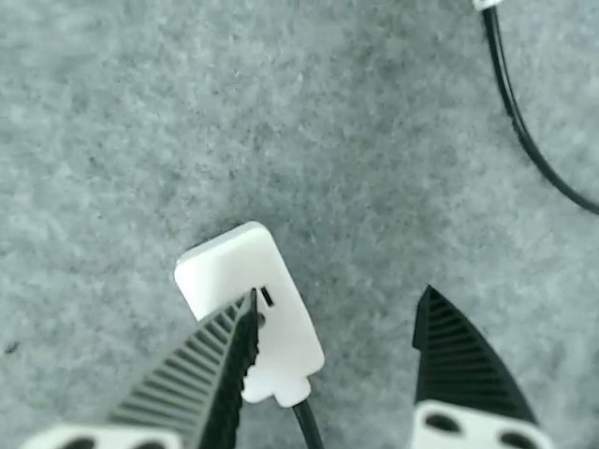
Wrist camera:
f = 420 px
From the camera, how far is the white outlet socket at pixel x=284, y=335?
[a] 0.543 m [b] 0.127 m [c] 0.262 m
[b]
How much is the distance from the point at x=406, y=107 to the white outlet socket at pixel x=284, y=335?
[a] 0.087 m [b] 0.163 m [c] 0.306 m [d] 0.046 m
[a]
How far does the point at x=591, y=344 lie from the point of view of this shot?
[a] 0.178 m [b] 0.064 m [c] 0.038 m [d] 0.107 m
[a]
